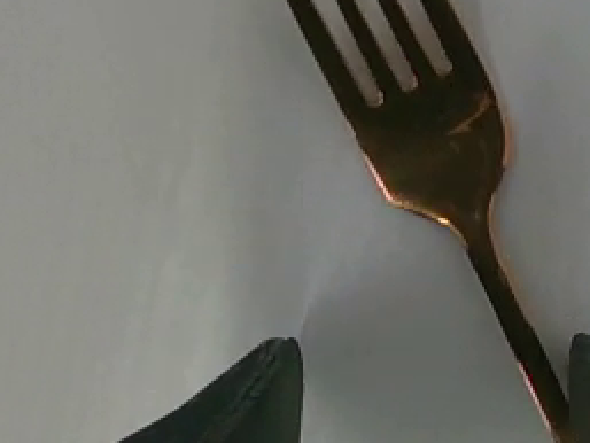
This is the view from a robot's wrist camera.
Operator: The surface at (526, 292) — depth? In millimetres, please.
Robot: roughly 138 millimetres
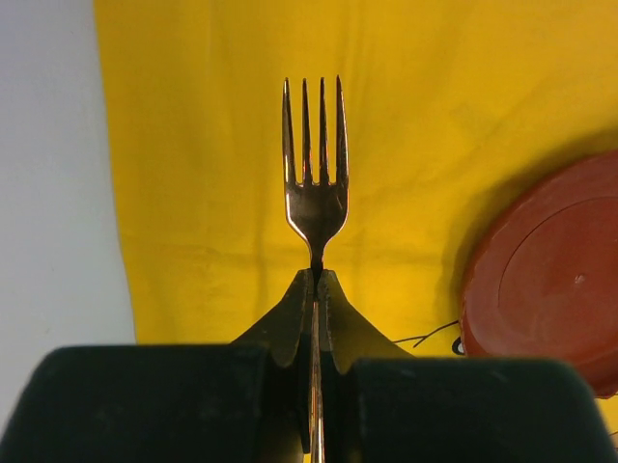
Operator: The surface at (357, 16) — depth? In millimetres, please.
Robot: roughly 161 millimetres
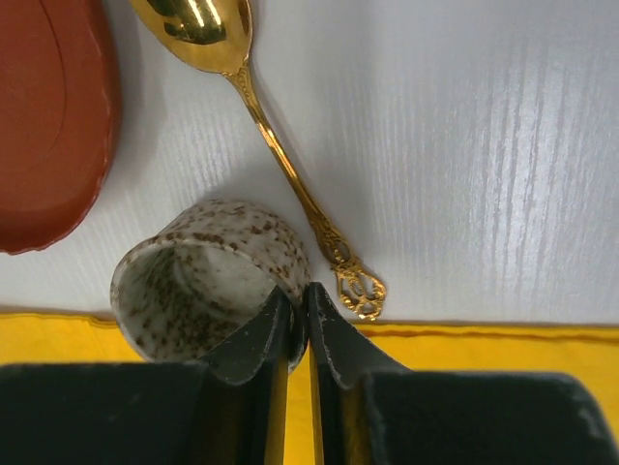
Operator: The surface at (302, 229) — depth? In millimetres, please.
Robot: roughly 153 millimetres
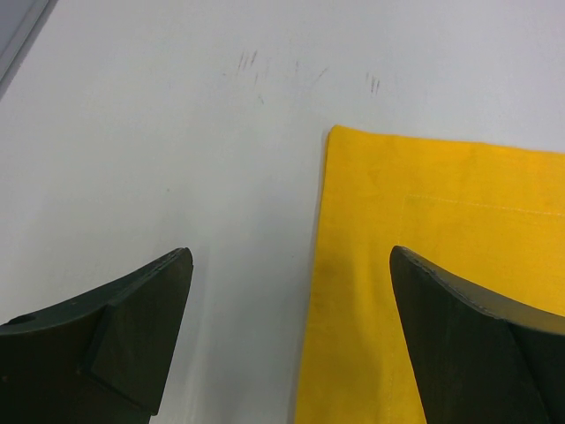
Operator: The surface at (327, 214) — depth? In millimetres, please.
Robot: roughly 199 millimetres
